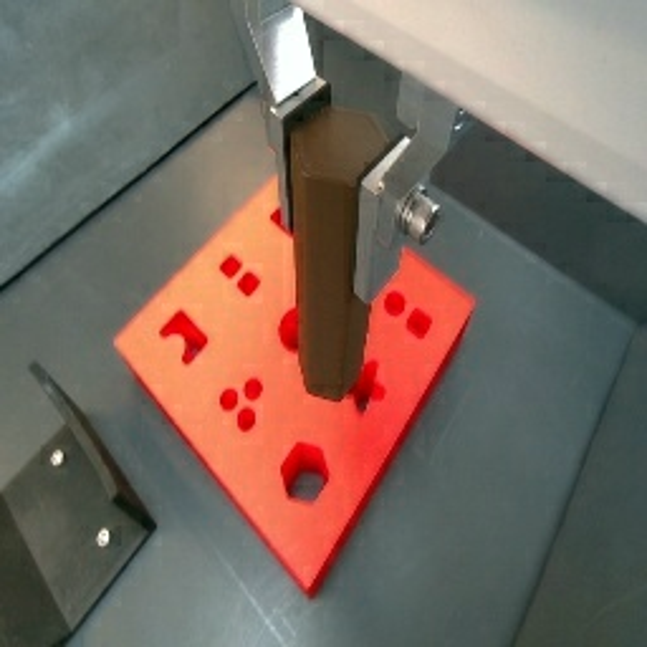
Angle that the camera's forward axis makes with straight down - 33°
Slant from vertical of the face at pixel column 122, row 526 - 89°
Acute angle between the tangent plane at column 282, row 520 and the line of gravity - 90°
